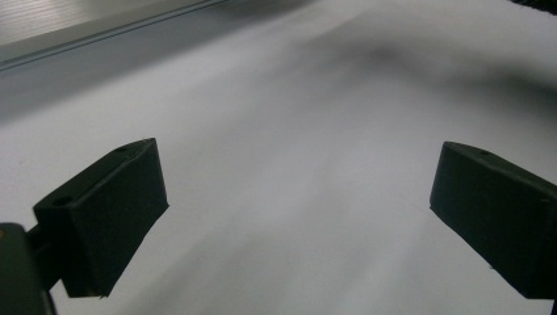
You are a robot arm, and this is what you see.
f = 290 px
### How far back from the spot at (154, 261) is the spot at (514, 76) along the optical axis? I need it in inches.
Looks like 5.4in.

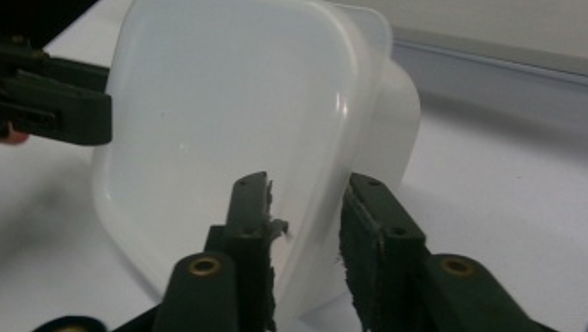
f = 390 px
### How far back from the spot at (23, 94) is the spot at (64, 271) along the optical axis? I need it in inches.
Looks like 3.2in.

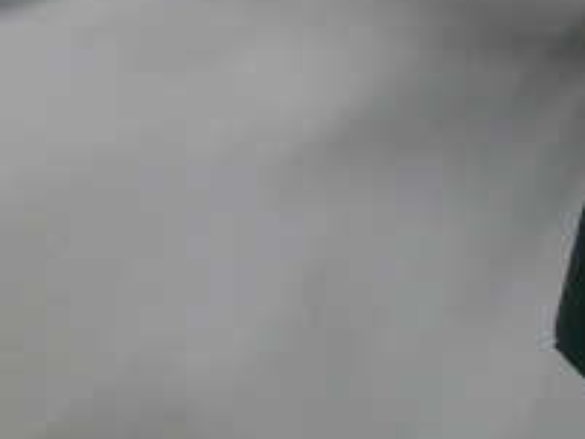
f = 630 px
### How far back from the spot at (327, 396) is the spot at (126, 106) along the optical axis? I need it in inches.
Looks like 1.7in.

